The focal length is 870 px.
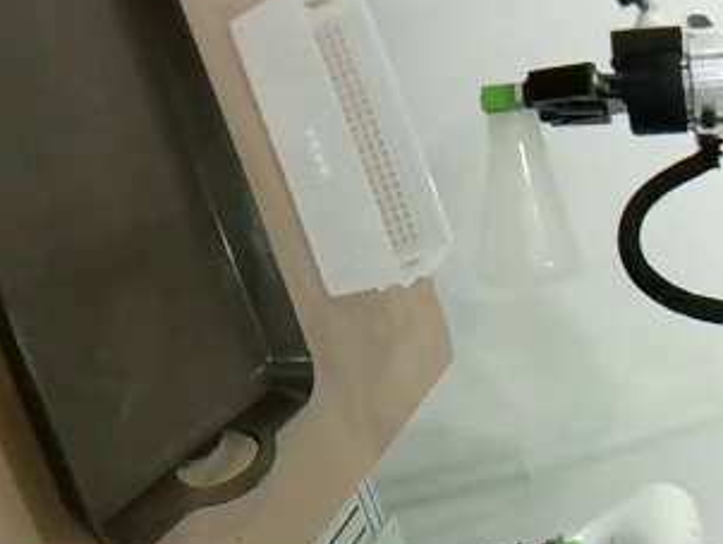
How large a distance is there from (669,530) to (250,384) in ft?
1.815

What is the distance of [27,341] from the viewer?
1.372 ft

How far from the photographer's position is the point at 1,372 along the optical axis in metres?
0.397

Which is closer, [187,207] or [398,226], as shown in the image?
[187,207]

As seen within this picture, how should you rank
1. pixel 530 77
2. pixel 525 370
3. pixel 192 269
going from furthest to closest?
pixel 525 370 > pixel 530 77 > pixel 192 269

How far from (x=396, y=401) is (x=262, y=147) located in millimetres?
293

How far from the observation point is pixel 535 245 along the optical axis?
2.330 feet

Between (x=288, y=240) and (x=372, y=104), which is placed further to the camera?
(x=372, y=104)

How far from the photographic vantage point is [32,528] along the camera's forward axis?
385mm

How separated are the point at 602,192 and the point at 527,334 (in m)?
0.325

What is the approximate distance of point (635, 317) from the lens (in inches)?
64.89

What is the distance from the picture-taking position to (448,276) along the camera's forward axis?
1734 mm

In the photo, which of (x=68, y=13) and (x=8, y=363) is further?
(x=68, y=13)

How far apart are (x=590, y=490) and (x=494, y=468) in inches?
8.48

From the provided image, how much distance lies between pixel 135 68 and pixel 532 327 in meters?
1.264

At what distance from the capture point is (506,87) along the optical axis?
730 mm

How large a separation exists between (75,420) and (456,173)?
4.278 ft

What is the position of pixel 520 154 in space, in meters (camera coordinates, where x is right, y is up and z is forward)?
(0.135, 0.099, 0.720)

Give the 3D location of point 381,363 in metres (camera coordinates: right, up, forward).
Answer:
(0.021, -0.090, 0.860)

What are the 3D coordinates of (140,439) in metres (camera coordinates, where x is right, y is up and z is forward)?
(-0.126, -0.096, 0.479)

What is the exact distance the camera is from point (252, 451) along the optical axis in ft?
1.859

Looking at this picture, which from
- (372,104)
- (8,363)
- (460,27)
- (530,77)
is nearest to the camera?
(8,363)

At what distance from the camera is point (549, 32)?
5.026 ft
